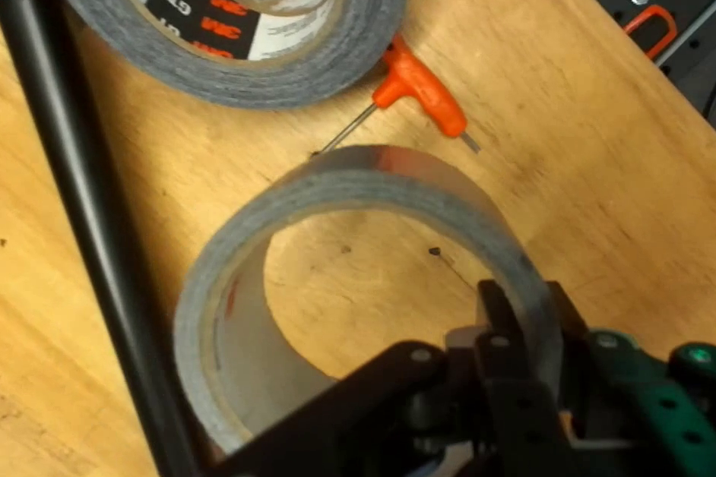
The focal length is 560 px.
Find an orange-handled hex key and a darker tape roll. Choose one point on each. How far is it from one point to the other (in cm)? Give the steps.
Orange-handled hex key: at (423, 93), depth ≈ 26.9 cm
Darker tape roll: at (236, 82), depth ≈ 24.0 cm
Gap across the image ≈ 8.1 cm
Depth gap = 26.9 - 24.0 = 2.9 cm
Straight-line distance = sqrt(gap across the image^2 + depth gap^2) = sqrt(8.1^2 + 2.9^2) = 8.6 cm
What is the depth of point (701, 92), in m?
0.399
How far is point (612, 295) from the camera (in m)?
0.296
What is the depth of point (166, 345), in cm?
28.2
